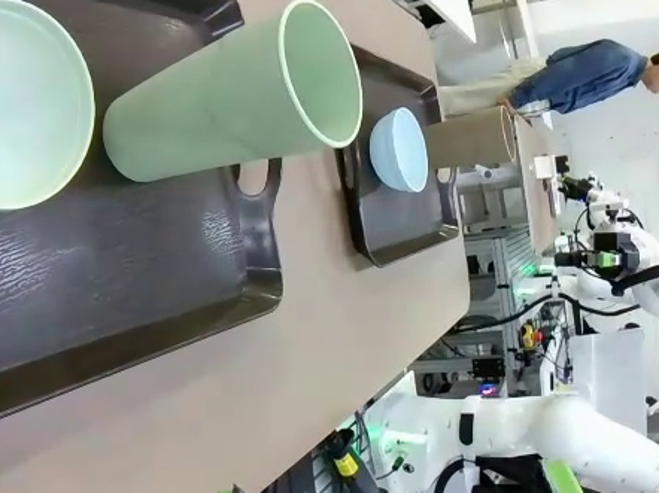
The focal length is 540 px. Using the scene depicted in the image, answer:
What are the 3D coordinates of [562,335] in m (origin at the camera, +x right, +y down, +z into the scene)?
(1.336, 0.500, 2.872)

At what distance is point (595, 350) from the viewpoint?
2.60 m

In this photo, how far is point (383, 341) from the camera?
88.4 cm

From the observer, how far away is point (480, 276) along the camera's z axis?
300.3 centimetres

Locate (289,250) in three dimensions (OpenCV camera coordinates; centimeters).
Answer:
(-4.6, 0.5, 63.1)

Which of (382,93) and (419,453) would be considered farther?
(419,453)

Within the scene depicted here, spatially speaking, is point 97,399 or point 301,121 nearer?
point 301,121

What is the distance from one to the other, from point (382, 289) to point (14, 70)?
2.277ft

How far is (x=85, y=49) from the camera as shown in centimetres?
36.2

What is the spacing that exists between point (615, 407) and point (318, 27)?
273.5 cm

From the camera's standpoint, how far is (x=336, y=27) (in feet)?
1.10

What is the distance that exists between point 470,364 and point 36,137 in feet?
10.26

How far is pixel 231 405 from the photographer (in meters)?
0.50

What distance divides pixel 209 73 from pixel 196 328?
0.21 meters

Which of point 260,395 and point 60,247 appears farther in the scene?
point 260,395

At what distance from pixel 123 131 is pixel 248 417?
30.3cm

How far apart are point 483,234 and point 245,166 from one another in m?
2.71

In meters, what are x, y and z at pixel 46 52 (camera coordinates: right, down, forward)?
(-0.172, -0.120, 0.286)

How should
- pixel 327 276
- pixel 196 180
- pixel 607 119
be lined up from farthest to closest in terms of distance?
pixel 607 119 > pixel 327 276 > pixel 196 180

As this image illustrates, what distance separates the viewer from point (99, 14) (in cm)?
37.5

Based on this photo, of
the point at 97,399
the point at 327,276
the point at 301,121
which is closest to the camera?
the point at 301,121

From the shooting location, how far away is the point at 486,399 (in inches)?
40.19

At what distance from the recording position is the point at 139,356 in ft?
1.18
